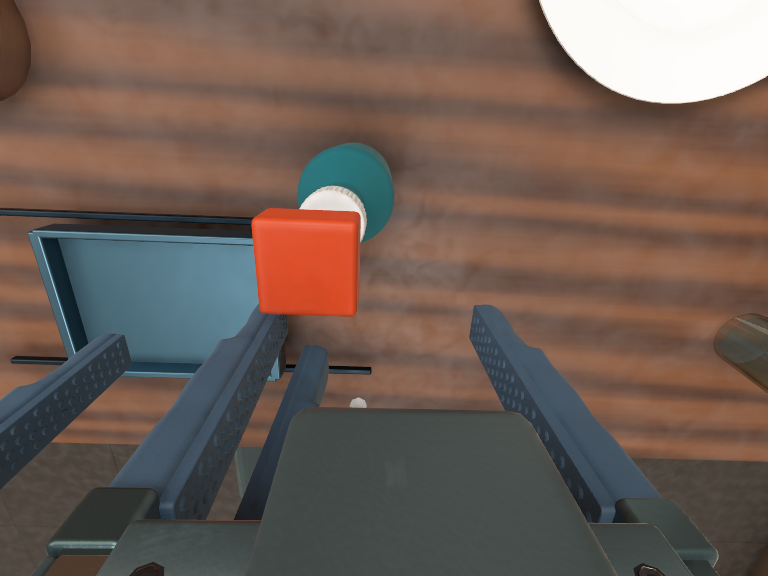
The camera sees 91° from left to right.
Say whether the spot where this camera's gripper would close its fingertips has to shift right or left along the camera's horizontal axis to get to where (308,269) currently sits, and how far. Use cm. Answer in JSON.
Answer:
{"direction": "left", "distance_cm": 2.2}

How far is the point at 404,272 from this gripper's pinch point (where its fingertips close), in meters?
0.200

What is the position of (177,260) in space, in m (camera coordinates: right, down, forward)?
(-0.177, -0.024, 0.326)

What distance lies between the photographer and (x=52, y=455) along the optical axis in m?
1.474

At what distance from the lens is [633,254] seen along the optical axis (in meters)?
0.359

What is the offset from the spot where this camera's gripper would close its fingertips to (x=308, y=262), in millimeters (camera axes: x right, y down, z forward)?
(-22, -21, -51)

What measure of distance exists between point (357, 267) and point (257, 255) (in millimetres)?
31

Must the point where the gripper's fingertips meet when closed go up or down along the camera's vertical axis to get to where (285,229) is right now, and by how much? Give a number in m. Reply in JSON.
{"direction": "up", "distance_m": 0.031}

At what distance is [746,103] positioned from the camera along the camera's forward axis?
0.310m

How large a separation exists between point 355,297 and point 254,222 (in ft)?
0.125

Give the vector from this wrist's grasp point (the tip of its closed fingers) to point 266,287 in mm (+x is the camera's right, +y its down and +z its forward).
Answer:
(-35, -14, -48)

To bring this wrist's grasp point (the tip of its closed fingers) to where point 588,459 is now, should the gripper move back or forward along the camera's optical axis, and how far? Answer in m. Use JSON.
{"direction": "back", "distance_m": 0.084}

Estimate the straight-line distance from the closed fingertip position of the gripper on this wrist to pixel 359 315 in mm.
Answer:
216

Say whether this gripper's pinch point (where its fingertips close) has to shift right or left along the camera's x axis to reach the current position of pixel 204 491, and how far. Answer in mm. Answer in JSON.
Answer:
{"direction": "left", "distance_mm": 38}

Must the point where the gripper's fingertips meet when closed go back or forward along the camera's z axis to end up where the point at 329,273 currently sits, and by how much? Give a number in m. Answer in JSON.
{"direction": "back", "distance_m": 0.050}

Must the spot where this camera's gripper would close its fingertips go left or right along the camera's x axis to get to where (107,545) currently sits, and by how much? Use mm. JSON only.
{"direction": "left", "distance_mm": 42}

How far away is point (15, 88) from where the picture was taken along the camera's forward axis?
0.301m

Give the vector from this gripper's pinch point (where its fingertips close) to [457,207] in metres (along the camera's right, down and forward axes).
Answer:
(0.068, -0.086, 0.173)

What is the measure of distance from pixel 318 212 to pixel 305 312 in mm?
33

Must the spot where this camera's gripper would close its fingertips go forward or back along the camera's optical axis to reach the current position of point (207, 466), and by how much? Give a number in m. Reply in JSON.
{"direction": "back", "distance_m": 0.083}
